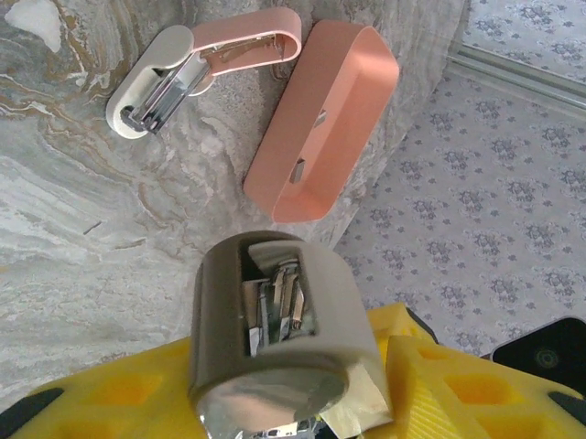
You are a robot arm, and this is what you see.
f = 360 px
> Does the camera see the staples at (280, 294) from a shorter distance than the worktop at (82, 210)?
yes
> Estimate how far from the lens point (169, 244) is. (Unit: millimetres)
~291 mm
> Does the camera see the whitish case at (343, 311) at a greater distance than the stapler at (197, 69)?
no
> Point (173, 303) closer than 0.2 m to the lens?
no
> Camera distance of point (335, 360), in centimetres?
~6.5 cm
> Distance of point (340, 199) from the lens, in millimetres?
~563 mm
